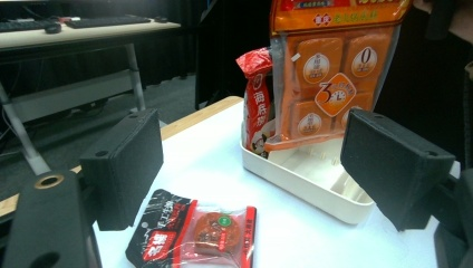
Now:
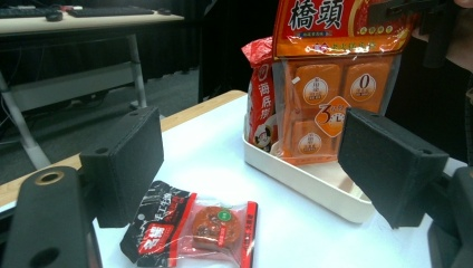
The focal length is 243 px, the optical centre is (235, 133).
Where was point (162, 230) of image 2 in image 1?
[165, 237]
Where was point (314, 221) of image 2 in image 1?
[311, 224]
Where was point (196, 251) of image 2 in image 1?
[199, 257]
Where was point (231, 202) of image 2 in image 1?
[230, 208]
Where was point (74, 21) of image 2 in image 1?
[72, 33]
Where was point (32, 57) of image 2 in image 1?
[32, 68]
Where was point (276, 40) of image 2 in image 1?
moved
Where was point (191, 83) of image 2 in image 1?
[189, 88]
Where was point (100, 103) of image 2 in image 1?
[100, 111]
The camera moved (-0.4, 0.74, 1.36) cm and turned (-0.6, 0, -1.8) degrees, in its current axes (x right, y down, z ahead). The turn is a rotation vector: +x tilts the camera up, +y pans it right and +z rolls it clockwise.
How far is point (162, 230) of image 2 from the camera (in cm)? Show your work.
Same point in image 1: (165, 237)
Lens distortion: small
With the camera's turn undone = (165, 237) rotated by (0.6, 0, 1.8) degrees = (162, 232)
Disparity in y = 232 - 230 = 2 px, too small to triangulate
Depth by eye ~ 29.5 cm
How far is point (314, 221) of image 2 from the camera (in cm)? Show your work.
Same point in image 1: (311, 224)
Lens distortion: small
With the camera's turn undone = (311, 224) rotated by (0.6, 0, 1.8) degrees = (308, 223)
Disparity in x = 308 - 314 = -6 px, too small to triangulate
Depth by eye ~ 33.4 cm
